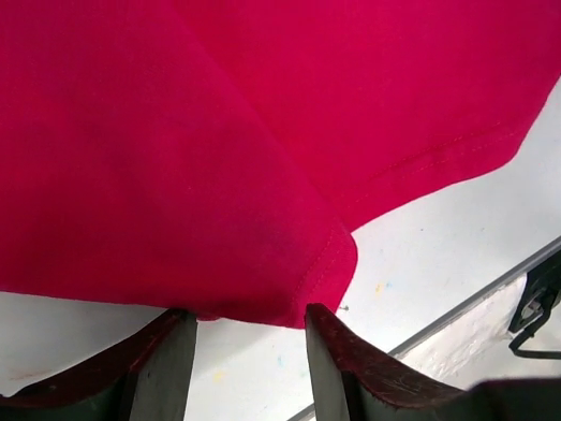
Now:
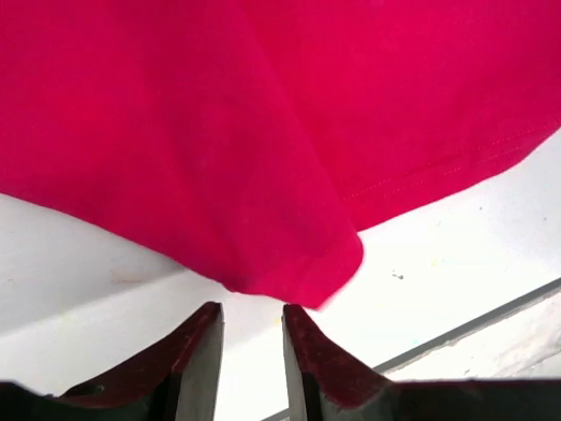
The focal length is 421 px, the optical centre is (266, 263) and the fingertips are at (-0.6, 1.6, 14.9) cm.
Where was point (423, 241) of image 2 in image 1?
[367, 268]
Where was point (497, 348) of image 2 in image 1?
[443, 352]
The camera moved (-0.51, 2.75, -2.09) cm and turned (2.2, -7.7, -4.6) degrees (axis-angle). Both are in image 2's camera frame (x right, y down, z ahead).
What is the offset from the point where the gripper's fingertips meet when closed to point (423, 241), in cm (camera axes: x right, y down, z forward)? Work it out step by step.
Same point in image 1: (367, 268)
Lens distortion: small
Corrected for the turn = (367, 268) rotated by (-2.2, 7.7, 4.6) degrees = (428, 296)
Disparity in y = 296 − 241 = 55 px
Pixels from centre = 296 − 263 = 33 px
Depth = (focal length × move down − pixels from centre × move ahead) / disparity = (421 × 2.75 − 33 × (-2.09)) / 55 = (1157.75 − (-68.97)) / 55 = 1226.72 / 55 = 22.3 cm
Right of the camera = (x − centre x) × depth / focal length = (423 − 266) × 22.3 / 421 = 8.3 cm
Down from the camera = (y − centre y) × depth / focal length = (241 − 263) × 22.3 / 421 = -1.2 cm
From the fingertips = (right, down, depth) − fingertips = (8.3, -1.2, 22.3) − (-0.6, 1.6, 14.9) = (8.9, -2.8, 7.4) cm
Is that point where the fingertips would close? no
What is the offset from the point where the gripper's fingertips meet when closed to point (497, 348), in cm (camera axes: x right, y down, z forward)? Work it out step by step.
Same point in image 1: (443, 352)
Lens distortion: small
Corrected for the turn = (443, 352) rotated by (-2.2, 7.7, 4.6) degrees = (507, 393)
Disparity in y = 393 − 348 = 45 px
Pixels from centre = 393 − 263 = 130 px
Depth = (focal length × move down − pixels from centre × move ahead) / disparity = (421 × 2.75 − 130 × (-2.09)) / 45 = (1157.75 − (-271.7)) / 45 = 1429.45 / 45 = 31.8 cm
Right of the camera ≈ 17.6 cm
Down from the camera ≈ 6.5 cm
From the fingertips = (right, down, depth) − fingertips = (17.6, 6.5, 31.8) − (-0.6, 1.6, 14.9) = (18.2, 4.9, 16.9) cm
Is that point where the fingertips would close? no
